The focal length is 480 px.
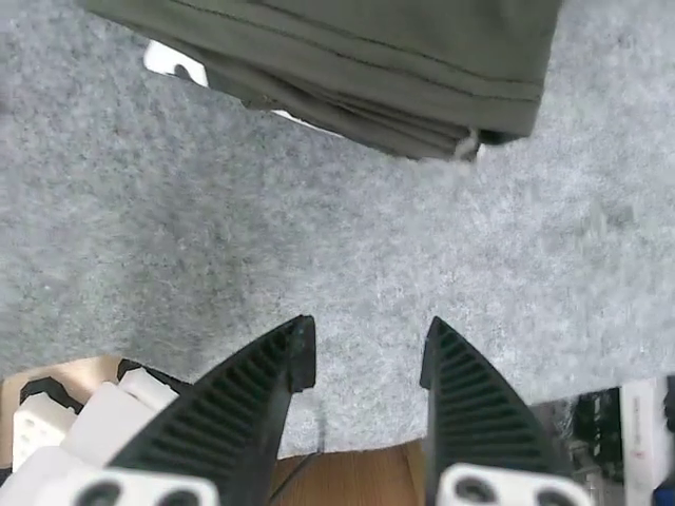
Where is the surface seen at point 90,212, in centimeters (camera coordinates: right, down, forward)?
(-11.1, -1.7, 21.9)

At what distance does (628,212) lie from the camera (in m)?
0.233

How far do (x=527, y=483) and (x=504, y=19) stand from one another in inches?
5.46

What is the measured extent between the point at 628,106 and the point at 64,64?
0.243 metres

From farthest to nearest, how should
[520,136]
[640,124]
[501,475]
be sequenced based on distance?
1. [640,124]
2. [520,136]
3. [501,475]

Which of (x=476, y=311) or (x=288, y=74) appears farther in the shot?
(x=476, y=311)

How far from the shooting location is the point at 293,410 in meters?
0.265

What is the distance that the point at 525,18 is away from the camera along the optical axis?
0.154 metres

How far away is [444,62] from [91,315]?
0.200 metres

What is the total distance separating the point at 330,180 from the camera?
22.0 cm

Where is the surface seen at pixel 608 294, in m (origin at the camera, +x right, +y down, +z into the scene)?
(0.142, 0.023, 0.248)

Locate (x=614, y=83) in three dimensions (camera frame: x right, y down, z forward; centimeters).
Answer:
(12.3, -7.3, 21.1)

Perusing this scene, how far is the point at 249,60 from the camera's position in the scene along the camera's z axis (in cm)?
15.9

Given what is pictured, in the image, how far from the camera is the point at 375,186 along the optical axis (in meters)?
0.222

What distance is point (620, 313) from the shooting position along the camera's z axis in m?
0.253

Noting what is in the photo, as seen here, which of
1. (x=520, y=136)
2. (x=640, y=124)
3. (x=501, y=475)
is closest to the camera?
(x=501, y=475)

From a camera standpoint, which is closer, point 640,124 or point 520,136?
point 520,136

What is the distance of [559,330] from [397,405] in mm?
96

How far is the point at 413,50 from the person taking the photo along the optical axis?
0.156 metres

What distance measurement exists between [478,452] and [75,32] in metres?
0.209

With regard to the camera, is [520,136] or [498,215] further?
[498,215]

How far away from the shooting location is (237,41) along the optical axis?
158 mm

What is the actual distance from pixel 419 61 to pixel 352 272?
110 mm
